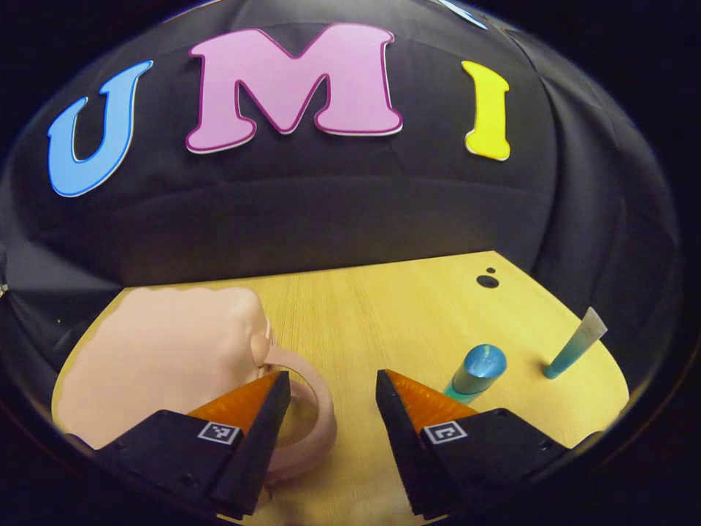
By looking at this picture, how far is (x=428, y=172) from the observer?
40.1 centimetres

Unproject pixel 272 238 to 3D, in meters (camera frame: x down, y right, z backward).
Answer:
(-0.051, -0.141, -0.406)

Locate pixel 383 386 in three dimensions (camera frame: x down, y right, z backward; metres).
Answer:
(0.084, 0.021, -0.121)

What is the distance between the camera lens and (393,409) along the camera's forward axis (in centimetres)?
9.3

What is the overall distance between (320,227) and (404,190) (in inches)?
6.96

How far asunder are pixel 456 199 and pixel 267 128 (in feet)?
1.26

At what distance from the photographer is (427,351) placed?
27.4cm

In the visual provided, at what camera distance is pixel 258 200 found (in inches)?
13.91

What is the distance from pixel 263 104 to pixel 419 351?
450 millimetres

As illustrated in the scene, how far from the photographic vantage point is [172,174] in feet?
0.90

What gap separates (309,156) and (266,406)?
1.188 ft

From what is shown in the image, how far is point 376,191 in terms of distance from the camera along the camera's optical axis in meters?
0.40

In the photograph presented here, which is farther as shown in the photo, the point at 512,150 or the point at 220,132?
the point at 512,150

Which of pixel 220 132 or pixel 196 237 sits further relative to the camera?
pixel 196 237

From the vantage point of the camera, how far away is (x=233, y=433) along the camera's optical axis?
5.6 centimetres

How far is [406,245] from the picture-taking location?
19.10 inches

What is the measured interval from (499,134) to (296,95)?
0.44 m

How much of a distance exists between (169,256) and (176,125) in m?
0.29

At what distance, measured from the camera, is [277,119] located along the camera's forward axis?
10.71 inches

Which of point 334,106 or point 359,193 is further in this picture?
point 359,193

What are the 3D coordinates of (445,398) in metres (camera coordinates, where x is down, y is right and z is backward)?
(0.079, 0.052, -0.095)
